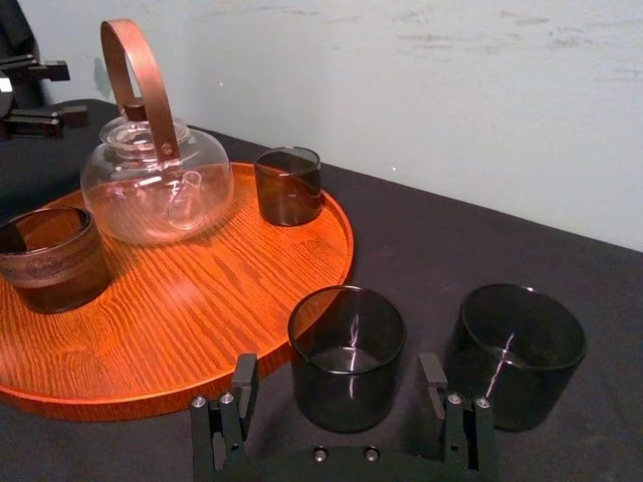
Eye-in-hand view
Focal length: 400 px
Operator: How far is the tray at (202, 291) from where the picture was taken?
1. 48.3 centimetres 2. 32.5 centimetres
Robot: 2.
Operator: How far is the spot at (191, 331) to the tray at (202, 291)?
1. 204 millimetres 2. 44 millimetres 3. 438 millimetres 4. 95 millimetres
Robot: 2.
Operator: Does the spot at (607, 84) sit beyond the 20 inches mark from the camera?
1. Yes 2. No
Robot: 2.
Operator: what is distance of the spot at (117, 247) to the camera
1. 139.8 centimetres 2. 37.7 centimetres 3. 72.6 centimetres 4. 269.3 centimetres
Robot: 2.
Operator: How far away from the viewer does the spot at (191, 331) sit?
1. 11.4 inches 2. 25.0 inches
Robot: 1.
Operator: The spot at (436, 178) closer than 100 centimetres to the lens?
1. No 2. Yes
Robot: 2.
